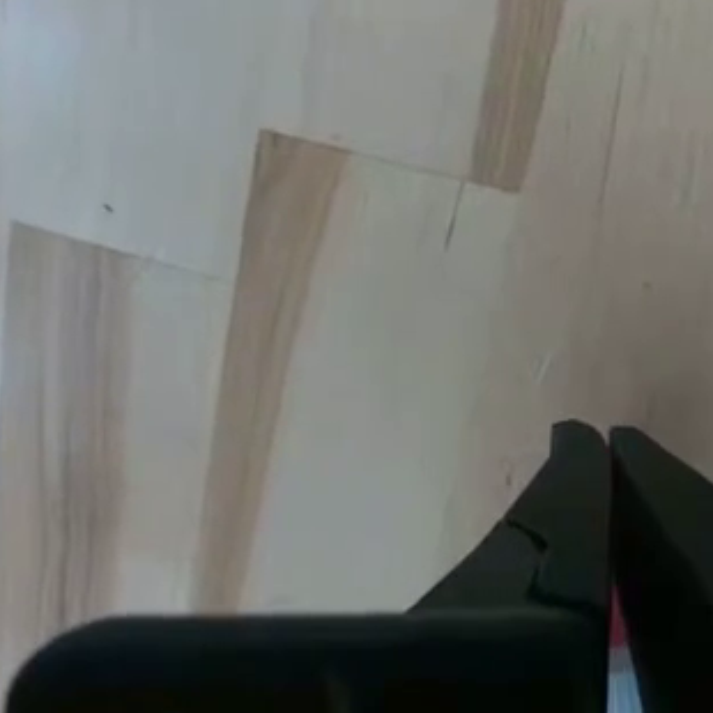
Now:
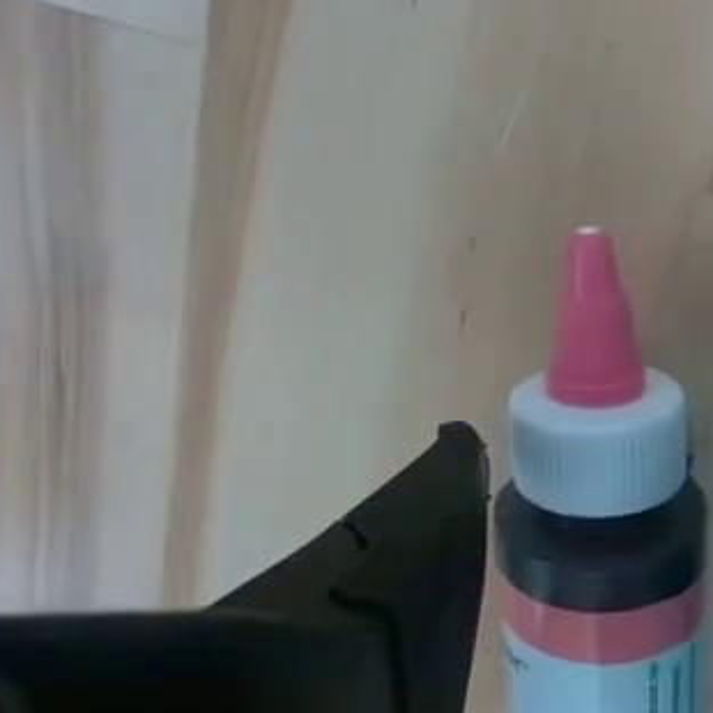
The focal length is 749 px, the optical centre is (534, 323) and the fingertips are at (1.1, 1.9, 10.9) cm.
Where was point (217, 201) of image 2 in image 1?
[239, 433]
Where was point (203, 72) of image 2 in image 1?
[231, 307]
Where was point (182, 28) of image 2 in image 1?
[212, 266]
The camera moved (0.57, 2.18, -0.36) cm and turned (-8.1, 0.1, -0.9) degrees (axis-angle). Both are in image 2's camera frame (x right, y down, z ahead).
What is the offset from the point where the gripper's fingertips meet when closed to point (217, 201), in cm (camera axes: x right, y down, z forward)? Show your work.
Match in image 1: (239, 433)
Lens distortion: small
With the camera's turn undone = (239, 433) rotated by (8.1, -0.1, 0.9) degrees = (240, 322)
Shift in y = 322 − 201 = 121 px
Pixels from centre = 322 − 323 = -1 px
Depth = (focal length × move down − pixels from centre × move ahead) / shift = (749 × 2.18 − (-1) × (-0.36)) / 121 = (1632.82 − 0.36) / 121 = 1632.46 / 121 = 13.5 cm
Right of the camera = (x − centre x) × depth / focal length = (217 − 534) × 13.5 / 749 = -5.7 cm
Down from the camera = (y − centre y) × depth / focal length = (201 − 323) × 13.5 / 749 = -2.2 cm
From the fingertips = (right, down, depth) − fingertips = (-5.7, -2.2, 13.5) − (1.1, 1.9, 10.9) = (-6.8, -4.1, 2.6) cm
Is that point where the fingertips would close? no
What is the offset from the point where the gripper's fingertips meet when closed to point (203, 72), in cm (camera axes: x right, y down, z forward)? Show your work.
Match in image 1: (231, 307)
Lens distortion: small
With the camera's turn undone = (231, 307) rotated by (8.1, -0.1, 0.9) degrees = (226, 195)
Shift in y = 195 − 72 = 123 px
Pixels from centre = 195 − 323 = -128 px
Depth = (focal length × move down − pixels from centre × move ahead) / shift = (749 × 2.18 − (-128) × (-0.36)) / 123 = (1632.82 − 46.08) / 123 = 1586.74 / 123 = 12.9 cm
Right of the camera = (x − centre x) × depth / focal length = (203 − 534) × 12.9 / 749 = -5.7 cm
Down from the camera = (y − centre y) × depth / focal length = (72 − 323) × 12.9 / 749 = -4.3 cm
From the fingertips = (right, down, depth) − fingertips = (-5.7, -4.3, 12.9) − (1.1, 1.9, 10.9) = (-6.8, -6.2, 2.0) cm
Is that point where the fingertips would close? no
